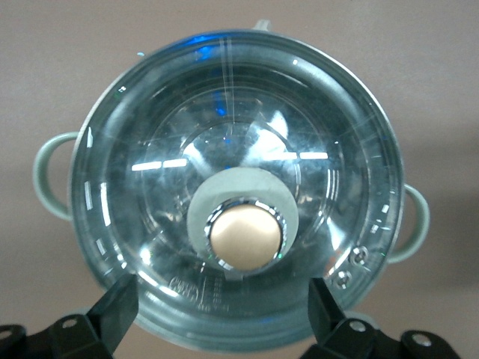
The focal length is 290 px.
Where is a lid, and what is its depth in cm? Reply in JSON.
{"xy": [135, 164], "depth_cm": 22.6}
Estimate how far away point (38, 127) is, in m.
0.32
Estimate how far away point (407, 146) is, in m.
0.34
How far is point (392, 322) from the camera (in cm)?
38.0
